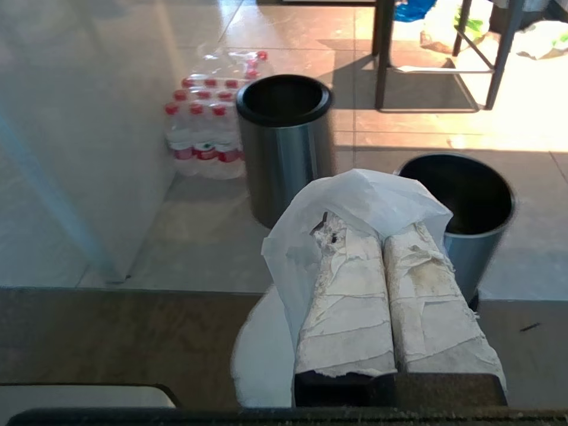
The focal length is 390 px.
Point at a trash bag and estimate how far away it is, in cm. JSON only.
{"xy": [441, 18], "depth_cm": 180.2}
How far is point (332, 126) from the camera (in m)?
0.863
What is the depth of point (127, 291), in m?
0.873
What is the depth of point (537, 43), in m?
1.693
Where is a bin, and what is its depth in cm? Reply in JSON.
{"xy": [285, 100], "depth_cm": 91.3}
